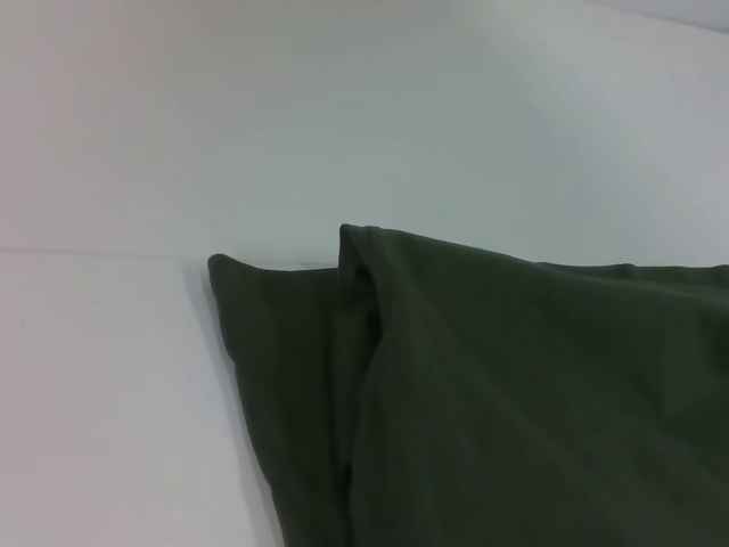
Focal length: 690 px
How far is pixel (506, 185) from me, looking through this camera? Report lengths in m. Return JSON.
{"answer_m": 0.492}

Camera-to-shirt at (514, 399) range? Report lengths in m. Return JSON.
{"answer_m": 0.325}

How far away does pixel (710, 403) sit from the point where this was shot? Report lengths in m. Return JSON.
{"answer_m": 0.365}

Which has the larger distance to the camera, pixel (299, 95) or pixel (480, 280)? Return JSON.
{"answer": "pixel (299, 95)"}

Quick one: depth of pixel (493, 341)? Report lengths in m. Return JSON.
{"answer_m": 0.341}

